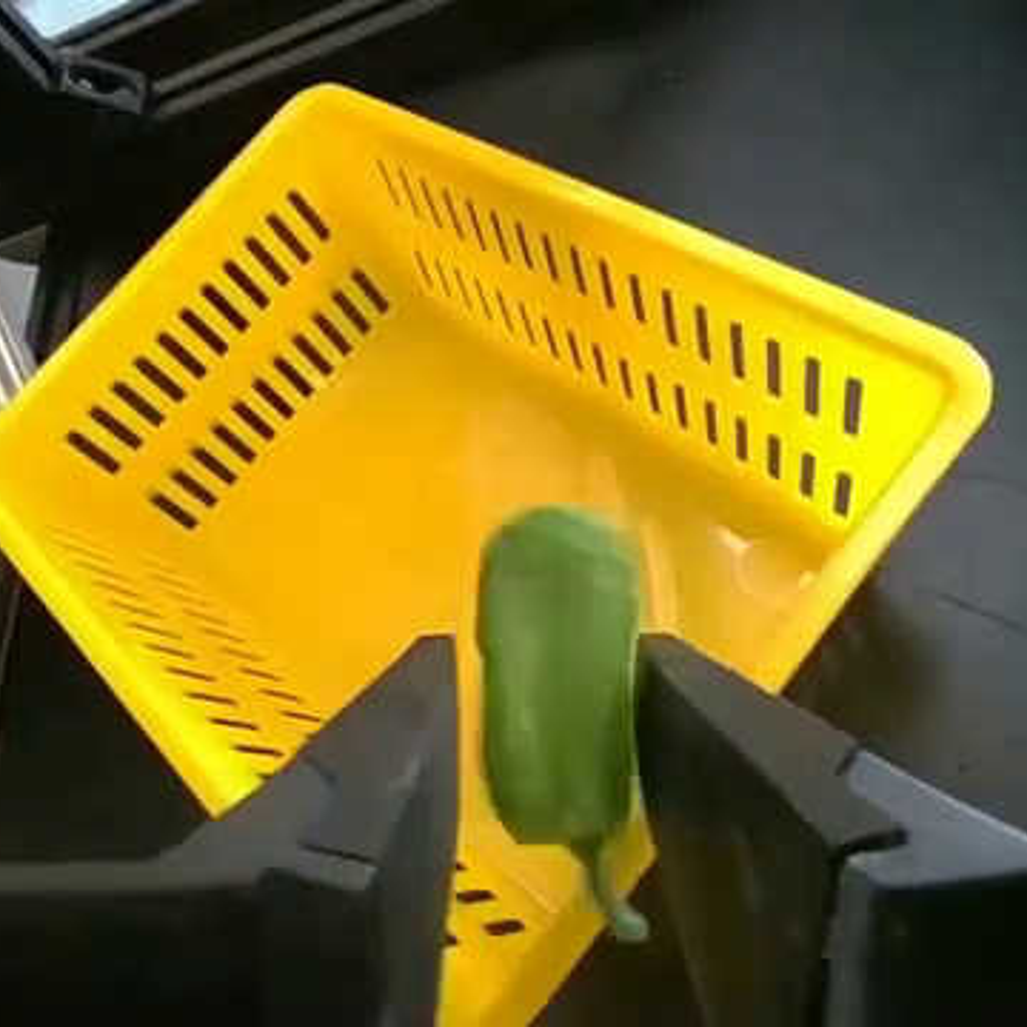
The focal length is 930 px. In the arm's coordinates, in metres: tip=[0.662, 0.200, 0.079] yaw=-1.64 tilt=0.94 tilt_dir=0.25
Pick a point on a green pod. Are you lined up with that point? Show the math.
Green pod: pixel (560, 671)
Where the gripper would land if lowered straight down: (564, 672)
Error right in the image ~ 0.002 m
Error up in the image ~ -0.003 m
Image right, in the arm's axes = (cos(yaw), sin(yaw)) = (cos(-1.64), sin(-1.64)) = (-0.069, -0.998)
Image up, in the arm's axes = (-sin(yaw), cos(yaw)) = (0.998, -0.069)
Move = error right * image right + error up * image up = 0.002 * (-0.069, -0.998) + (-0.003) * (0.998, -0.069) = (-0.003, -0.002) m
Goal = tip + move = (0.662, 0.200) + (-0.003, -0.002) = (0.659, 0.198) m
Distance to move = sqrt((-0.003)**2 + (-0.002)**2) = 0.004 m
Lined up (within 0.02 m)? 0.004 < 0.02, so yes
